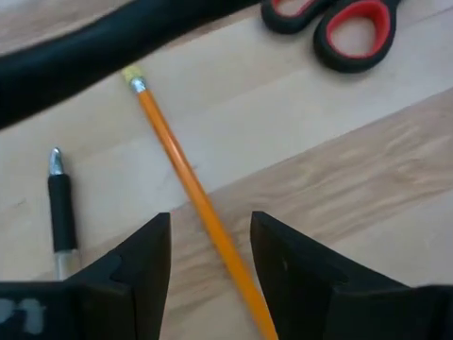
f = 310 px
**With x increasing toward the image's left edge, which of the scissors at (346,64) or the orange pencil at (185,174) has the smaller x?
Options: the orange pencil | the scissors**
the scissors

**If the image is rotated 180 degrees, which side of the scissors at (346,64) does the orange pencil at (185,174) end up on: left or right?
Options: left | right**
right

